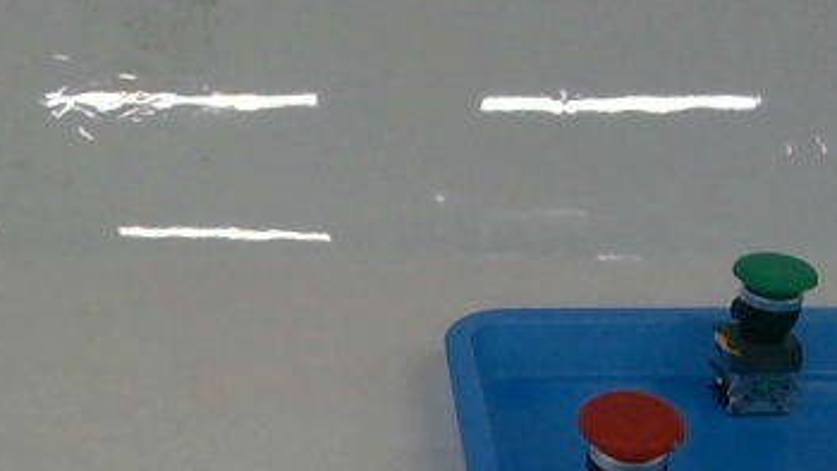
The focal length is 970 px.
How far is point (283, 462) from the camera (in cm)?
45.7
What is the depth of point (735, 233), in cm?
66.9
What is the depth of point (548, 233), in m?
0.669
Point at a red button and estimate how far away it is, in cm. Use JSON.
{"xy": [634, 429], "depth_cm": 34.4}
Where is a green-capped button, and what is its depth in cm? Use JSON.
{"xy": [778, 276], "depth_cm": 45.5}
